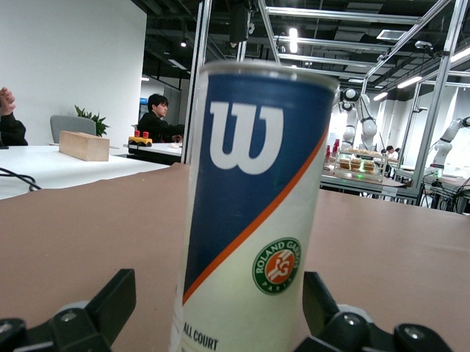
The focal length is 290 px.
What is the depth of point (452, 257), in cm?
55.1
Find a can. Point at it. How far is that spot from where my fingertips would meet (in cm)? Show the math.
Where the fingertips would meet: pixel (219, 286), depth: about 16.4 cm
Can: pixel (250, 213), depth: about 13.0 cm
Forward = object depth - fingertip depth = 13.0 - 16.4 = -3.4 cm
Right of the fingertips: about 1.6 cm
Down from the fingertips: about -4.7 cm
Distance = sqrt(forward^2 + right^2 + down^2) = sqrt((-3.4)^2 + 1.6^2 + (-4.7)^2) = 6.0 cm
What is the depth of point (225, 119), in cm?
12.8
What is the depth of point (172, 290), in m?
0.31
